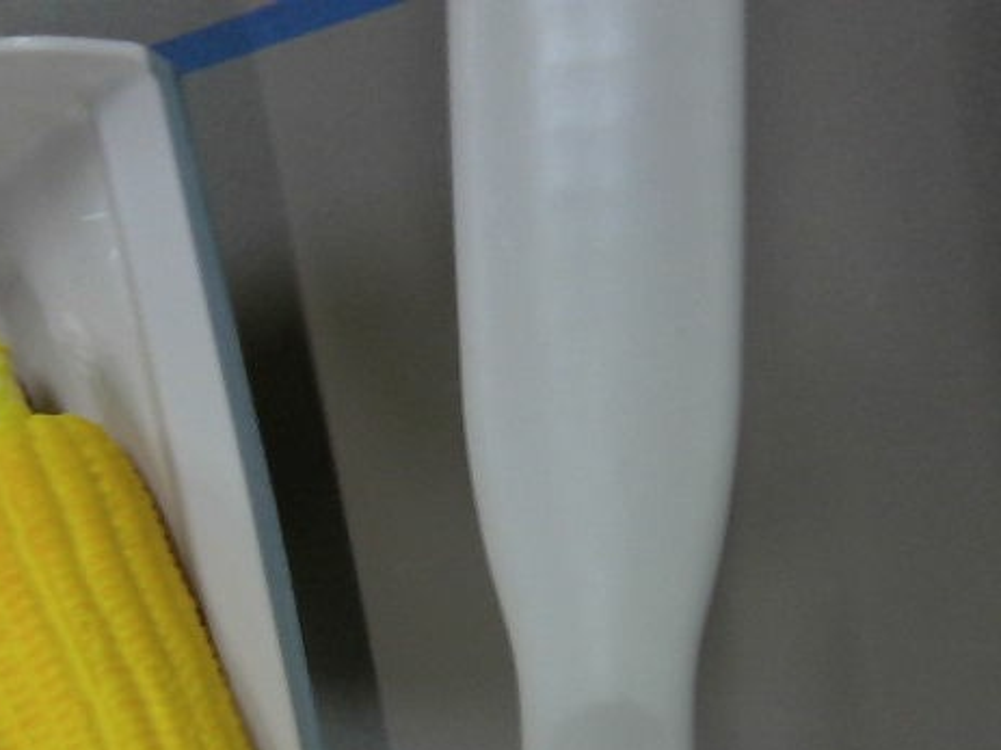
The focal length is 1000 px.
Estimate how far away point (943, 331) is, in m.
0.219
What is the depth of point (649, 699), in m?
0.117
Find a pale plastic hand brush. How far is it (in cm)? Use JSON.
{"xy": [597, 113], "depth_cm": 10.9}
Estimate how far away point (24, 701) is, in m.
0.232
